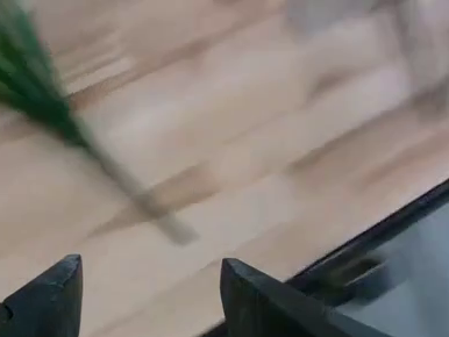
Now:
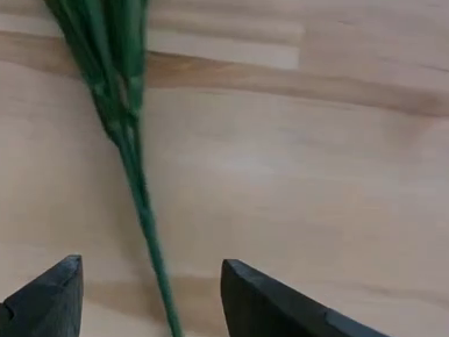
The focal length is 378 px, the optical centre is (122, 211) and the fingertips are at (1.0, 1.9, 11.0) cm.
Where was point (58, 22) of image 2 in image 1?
[19, 109]
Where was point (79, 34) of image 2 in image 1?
[30, 104]
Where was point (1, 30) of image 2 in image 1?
out of view
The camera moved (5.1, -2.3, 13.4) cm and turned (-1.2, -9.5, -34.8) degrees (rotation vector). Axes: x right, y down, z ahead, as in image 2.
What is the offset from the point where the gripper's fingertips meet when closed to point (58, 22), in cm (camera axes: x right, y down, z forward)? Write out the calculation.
In image 1: (19, 109)
Lens distortion: small
With the camera's turn undone = (19, 109) rotated by (1.2, 9.5, 34.8) degrees = (157, 81)
Disparity in x = 157 − 58 = 99 px
Pixels from centre = 157 − 122 = 35 px
Depth = (focal length × move right − pixels from centre × move ahead) ÷ disparity = (378 × 5.1 − 35 × 13.4) ÷ 99 = (1927.8 − 469) ÷ 99 = 1458.8 ÷ 99 = 14.7 cm
Right of the camera = (x − centre x) × depth ÷ focal length = (58 − 122) × 14.7 ÷ 378 = -2.5 cm
Down from the camera = (y − centre y) × depth ÷ focal length = (22 − 211) × 14.7 ÷ 378 = -7.3 cm
Offset = (right, down, depth) − fingertips = (-2.5, -7.3, 14.7) − (1.0, 1.9, 11.0) = (-3.5, -9.2, 3.7) cm
Is that point where the fingertips would close? no
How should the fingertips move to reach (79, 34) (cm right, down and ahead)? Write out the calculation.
In image 1: (30, 104)
Lens distortion: small
With the camera's turn undone = (30, 104) rotated by (1.2, 9.5, 34.8) degrees = (169, 82)
Disparity in x = 169 − 79 = 90 px
Pixels from centre = 169 − 122 = 47 px
Depth = (focal length × move right − pixels from centre × move ahead) ÷ disparity = (378 × 5.1 − 47 × 13.4) ÷ 90 = (1927.8 − 629.8) ÷ 90 = 1298 ÷ 90 = 14.4 cm
Right of the camera = (x − centre x) × depth ÷ focal length = (79 − 122) × 14.4 ÷ 378 = -1.6 cm
Down from the camera = (y − centre y) × depth ÷ focal length = (34 − 211) × 14.4 ÷ 378 = -6.7 cm
Offset = (right, down, depth) − fingertips = (-1.6, -6.7, 14.4) − (1.0, 1.9, 11.0) = (-2.6, -8.6, 3.4) cm
Is that point where the fingertips would close? no
